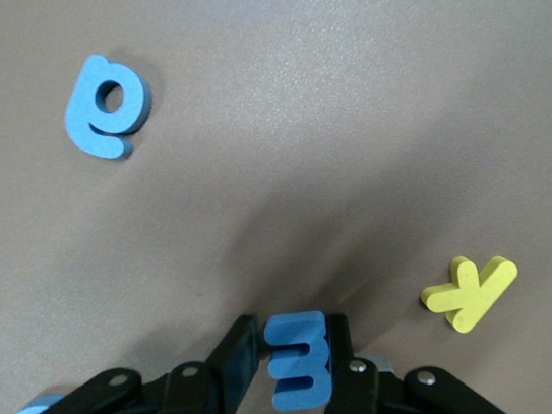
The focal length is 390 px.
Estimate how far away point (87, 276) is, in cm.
14.7
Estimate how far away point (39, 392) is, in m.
0.151
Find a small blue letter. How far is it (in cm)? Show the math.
Position in the image: (94, 127)
Opposite edges: (90, 152), (125, 66)
Size in the image = √((125 - 90)² + (152 - 66)²) = 93 px
Actual size ≈ 3.2 cm
Depth = focal length × actual size / size in the image = 390 × 3.2 / 93 = 13.4 cm
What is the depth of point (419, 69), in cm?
14.5
